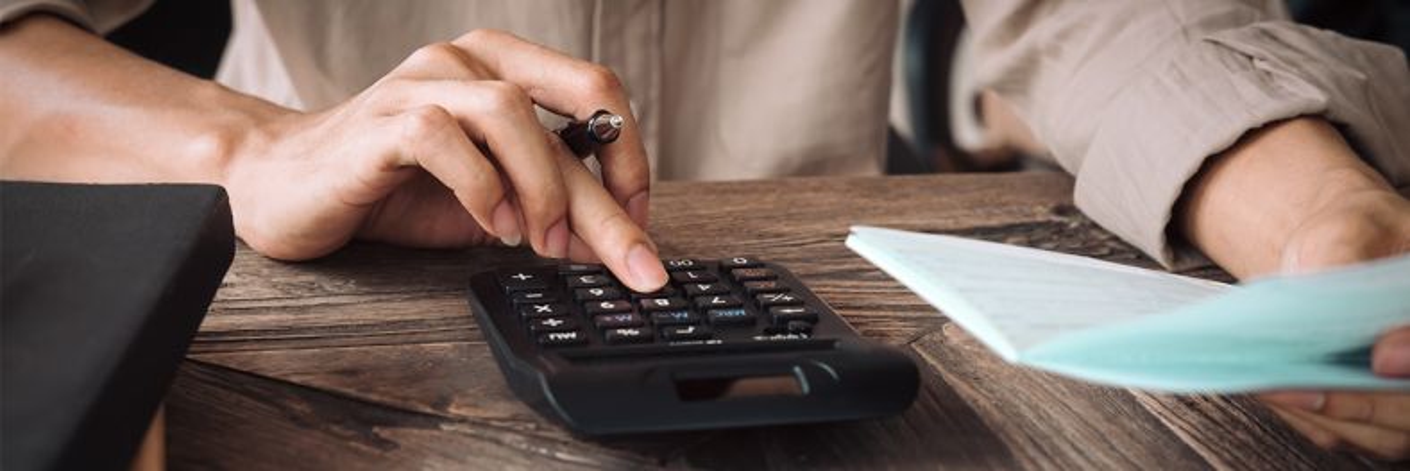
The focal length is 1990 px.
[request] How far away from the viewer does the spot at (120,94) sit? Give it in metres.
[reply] roughly 0.749 metres
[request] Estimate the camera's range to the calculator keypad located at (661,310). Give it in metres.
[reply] roughly 0.621 metres
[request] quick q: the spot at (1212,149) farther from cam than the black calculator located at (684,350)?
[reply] yep
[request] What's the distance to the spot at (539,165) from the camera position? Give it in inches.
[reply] roughly 25.9 inches
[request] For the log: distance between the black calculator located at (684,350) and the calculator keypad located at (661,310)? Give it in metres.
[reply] roughly 0.041 metres
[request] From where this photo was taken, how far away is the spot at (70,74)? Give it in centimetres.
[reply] roughly 75.3 centimetres
